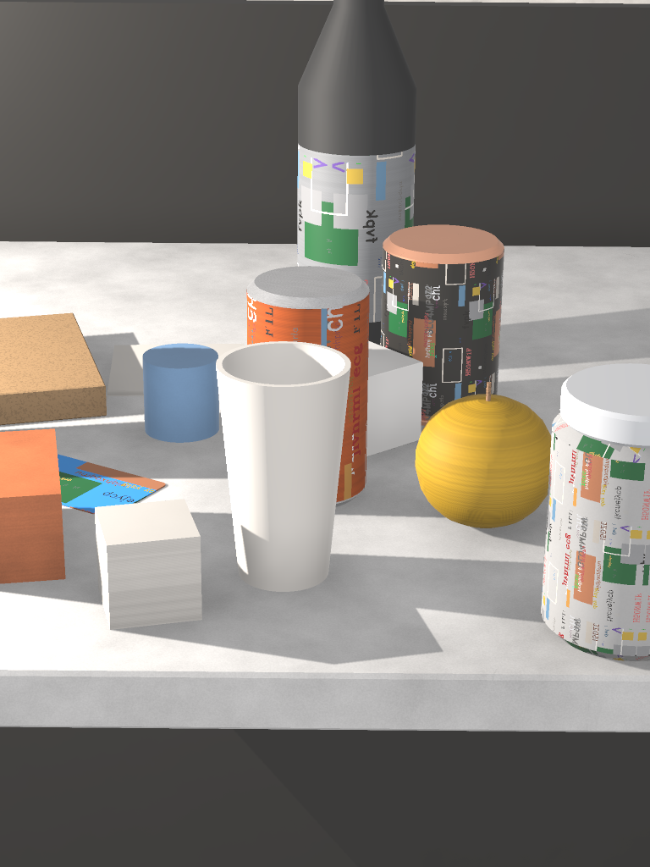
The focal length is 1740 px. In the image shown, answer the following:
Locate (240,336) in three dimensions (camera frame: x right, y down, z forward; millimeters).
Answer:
(-59, -68, 1228)

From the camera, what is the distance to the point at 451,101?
1.405 meters

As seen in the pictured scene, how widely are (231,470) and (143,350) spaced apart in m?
0.353

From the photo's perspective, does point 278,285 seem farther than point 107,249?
No

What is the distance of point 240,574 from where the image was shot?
87.8 centimetres

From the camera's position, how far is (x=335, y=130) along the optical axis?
3.567 ft

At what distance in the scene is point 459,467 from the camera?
901 millimetres

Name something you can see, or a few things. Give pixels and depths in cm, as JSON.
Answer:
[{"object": "cylinder", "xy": [180, 393], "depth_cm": 103.3}, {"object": "cube", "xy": [148, 564], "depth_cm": 82.0}]

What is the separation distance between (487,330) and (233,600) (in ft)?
0.938

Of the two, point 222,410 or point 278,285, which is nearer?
point 222,410

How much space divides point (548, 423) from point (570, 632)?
0.954ft

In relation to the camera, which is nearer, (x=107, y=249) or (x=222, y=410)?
(x=222, y=410)

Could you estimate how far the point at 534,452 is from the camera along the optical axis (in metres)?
0.905

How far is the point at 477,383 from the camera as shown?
1065mm

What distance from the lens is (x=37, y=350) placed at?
1135mm

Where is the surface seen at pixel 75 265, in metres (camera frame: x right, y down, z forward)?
(-0.198, -0.134, 1.387)

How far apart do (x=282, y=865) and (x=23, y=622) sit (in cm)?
91.5

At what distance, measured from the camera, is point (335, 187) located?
110.1 centimetres
